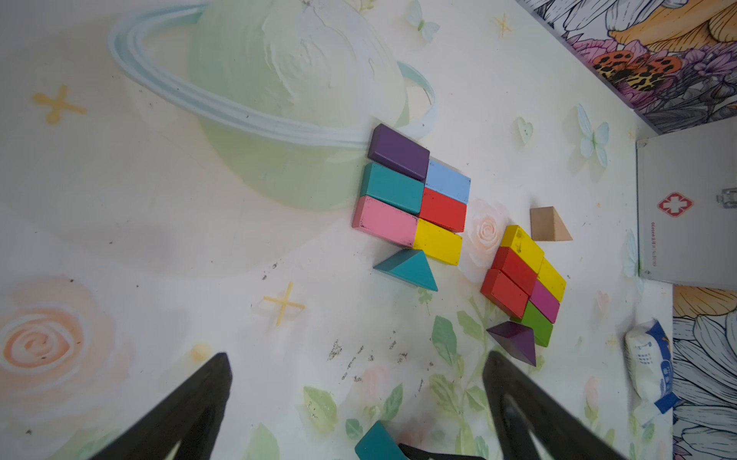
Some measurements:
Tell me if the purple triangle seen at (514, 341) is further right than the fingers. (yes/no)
yes
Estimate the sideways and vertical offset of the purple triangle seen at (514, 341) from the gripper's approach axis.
To line the gripper up with the purple triangle seen at (514, 341) in its own frame, it should move 6.6 inches to the right and 5.8 inches down.
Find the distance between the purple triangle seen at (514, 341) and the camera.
The camera is 11.0 inches from the purple triangle seen at (514, 341).
